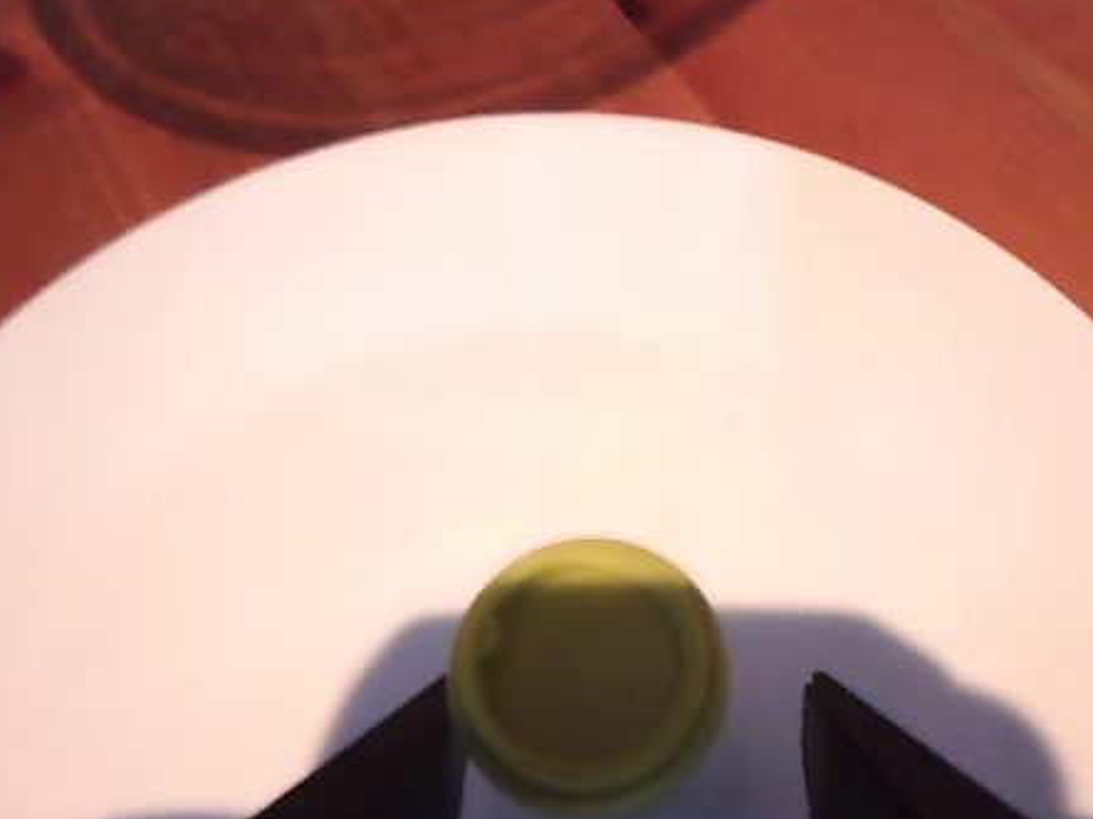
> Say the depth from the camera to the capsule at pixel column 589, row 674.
12.2 cm.
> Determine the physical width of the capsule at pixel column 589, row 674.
3.0 cm.
